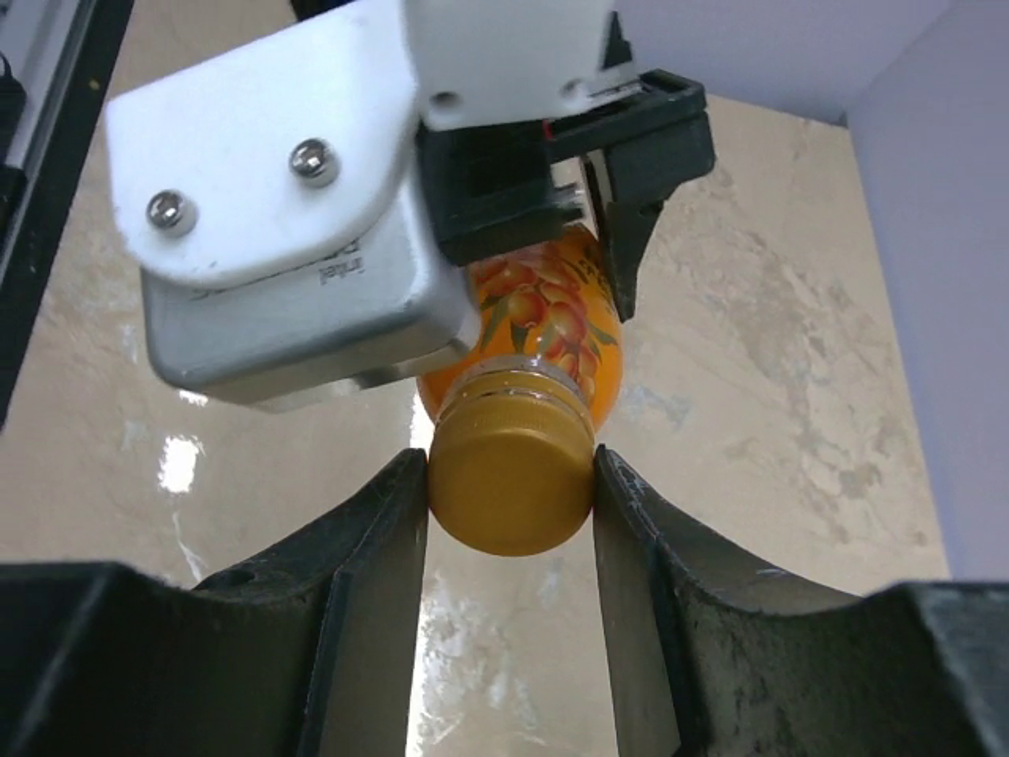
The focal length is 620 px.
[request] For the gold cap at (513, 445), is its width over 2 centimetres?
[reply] yes
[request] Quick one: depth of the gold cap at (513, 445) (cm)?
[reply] 13.5 centimetres, roughly.
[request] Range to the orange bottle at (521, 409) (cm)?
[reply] The camera is 13.7 centimetres from the orange bottle at (521, 409).
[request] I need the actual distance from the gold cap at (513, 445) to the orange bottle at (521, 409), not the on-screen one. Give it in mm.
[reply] Close to 8 millimetres.
